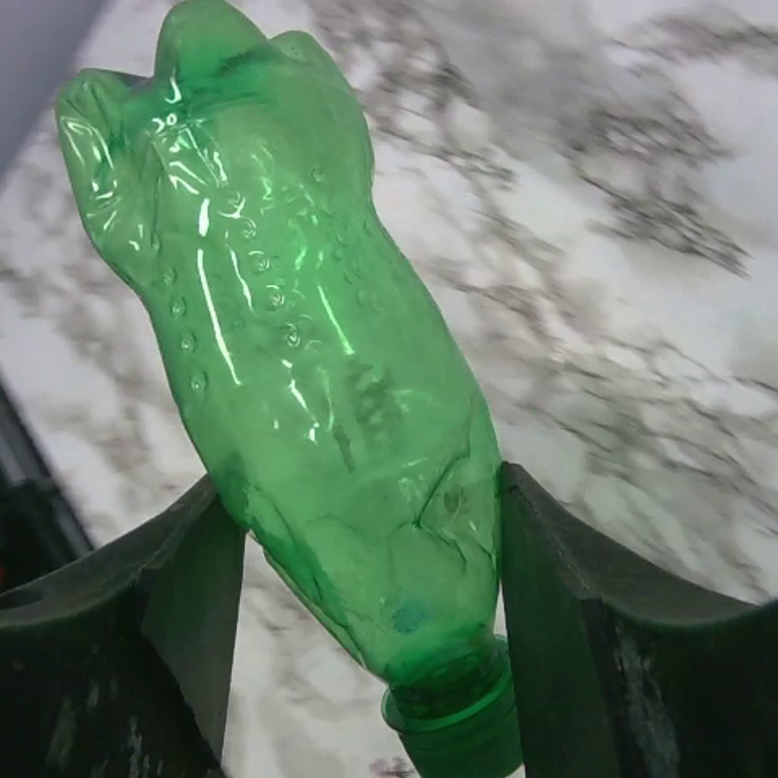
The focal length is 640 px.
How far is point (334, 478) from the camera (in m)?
0.110
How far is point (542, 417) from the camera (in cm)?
30.8
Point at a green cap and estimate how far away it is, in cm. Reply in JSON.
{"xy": [472, 741], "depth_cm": 12.6}
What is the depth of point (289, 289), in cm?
10.8
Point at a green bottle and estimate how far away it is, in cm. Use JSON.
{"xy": [328, 396], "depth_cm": 10.9}
